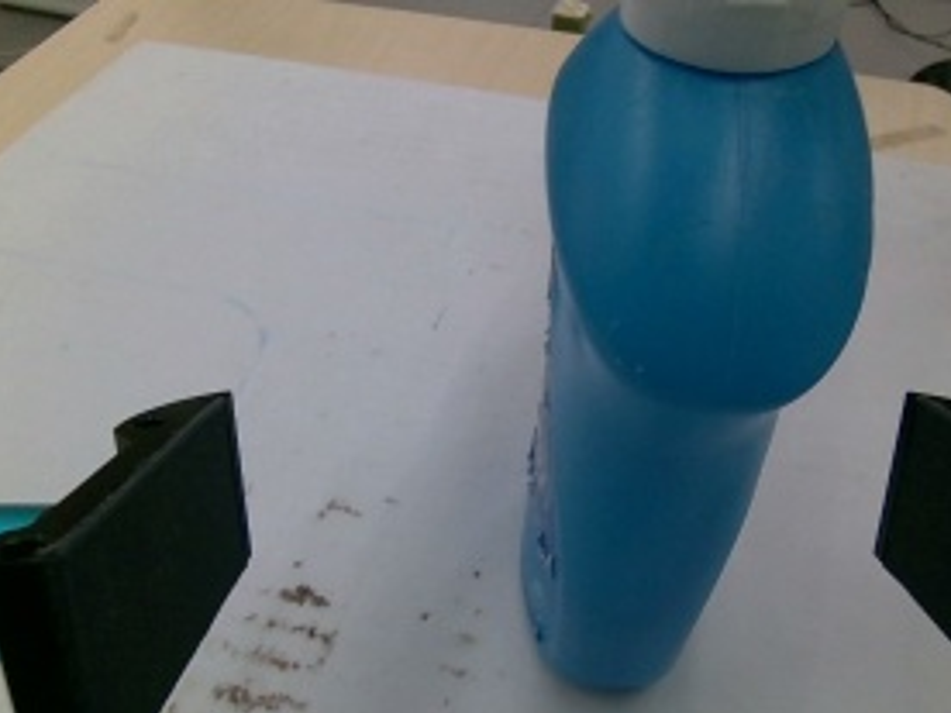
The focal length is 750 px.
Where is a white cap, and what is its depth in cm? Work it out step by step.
Position in the image: (725, 36)
Edges: (635, 36), (835, 36)
Apparent span = 835 - 635 = 200 px
Actual span ≈ 2.8 cm
Depth = focal length * actual span / apparent span = 750 * 2.8 / 200 = 10.5 cm
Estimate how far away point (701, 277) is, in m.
0.108
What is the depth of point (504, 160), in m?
0.385
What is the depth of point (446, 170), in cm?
38.0
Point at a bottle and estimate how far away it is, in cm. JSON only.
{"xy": [708, 129], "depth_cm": 10.6}
